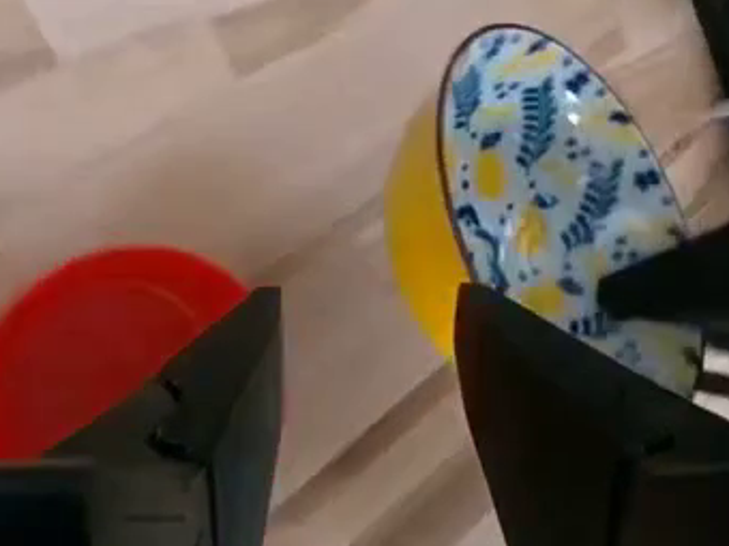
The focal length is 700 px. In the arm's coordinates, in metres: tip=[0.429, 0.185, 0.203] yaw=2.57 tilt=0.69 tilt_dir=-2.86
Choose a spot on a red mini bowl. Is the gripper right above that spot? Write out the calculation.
Red mini bowl: pixel (95, 352)
Going straight down, the gripper lands at: (101, 301)
Offset right in the image: about 0.000 m
Offset up in the image: about -0.020 m
Image right, in the arm's axes = (cos(yaw), sin(yaw)) = (cos(2.57), sin(2.57)) = (-0.841, 0.541)
Image up, in the arm's axes = (-sin(yaw), cos(yaw)) = (-0.541, -0.841)
Move = offset right * image right + offset up * image up = 0.000 * (-0.841, 0.541) + (-0.020) * (-0.541, -0.841) = (0.011, 0.017) m
Target = tip + move = (0.429, 0.185) + (0.011, 0.017) = (0.440, 0.202) m
Distance to move = sqrt(0.011^2 + 0.017^2) = 0.02025 m
Lined up (within 0.02 m)? 0.02025 >= 0.02, so no
